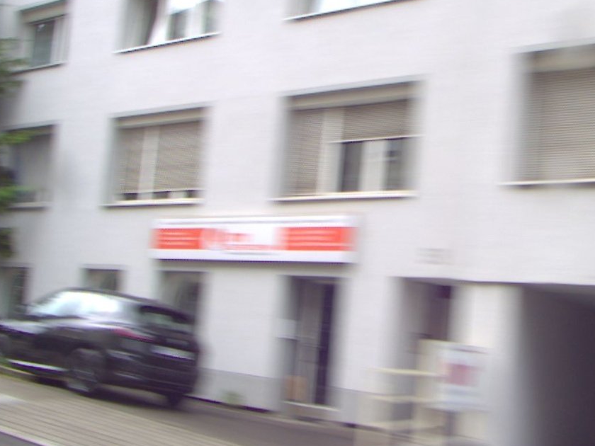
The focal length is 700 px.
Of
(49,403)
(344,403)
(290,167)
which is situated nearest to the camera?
(49,403)

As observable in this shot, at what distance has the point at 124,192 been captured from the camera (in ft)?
52.1

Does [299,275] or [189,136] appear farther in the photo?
[189,136]

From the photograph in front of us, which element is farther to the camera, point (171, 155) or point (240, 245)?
point (171, 155)

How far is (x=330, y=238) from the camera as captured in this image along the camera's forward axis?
11.8m

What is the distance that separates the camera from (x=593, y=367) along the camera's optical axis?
42.2 feet

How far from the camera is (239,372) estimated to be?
12.7 m

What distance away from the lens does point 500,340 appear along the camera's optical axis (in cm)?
942

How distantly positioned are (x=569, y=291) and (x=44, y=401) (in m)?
7.40

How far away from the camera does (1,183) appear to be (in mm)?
18040

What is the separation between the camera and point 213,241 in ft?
44.0

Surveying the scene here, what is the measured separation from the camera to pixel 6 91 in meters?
17.9

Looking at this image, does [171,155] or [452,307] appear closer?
[452,307]

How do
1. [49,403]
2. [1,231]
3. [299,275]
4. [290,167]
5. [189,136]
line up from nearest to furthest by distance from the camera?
[49,403], [299,275], [290,167], [189,136], [1,231]

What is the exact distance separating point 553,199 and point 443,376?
2.85m

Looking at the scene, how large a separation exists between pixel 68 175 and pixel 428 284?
8.92m

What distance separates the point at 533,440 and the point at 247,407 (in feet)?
16.8

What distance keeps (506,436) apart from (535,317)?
190 centimetres

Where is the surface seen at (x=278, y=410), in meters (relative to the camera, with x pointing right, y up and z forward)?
(-0.34, -3.18, 12.22)

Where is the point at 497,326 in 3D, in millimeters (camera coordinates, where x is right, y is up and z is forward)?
(2812, -1390, 9506)

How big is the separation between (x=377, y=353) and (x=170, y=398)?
11.2 ft

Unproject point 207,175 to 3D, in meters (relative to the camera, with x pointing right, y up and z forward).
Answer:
(-1.67, 0.85, 13.99)

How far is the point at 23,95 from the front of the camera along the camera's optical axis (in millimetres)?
18059
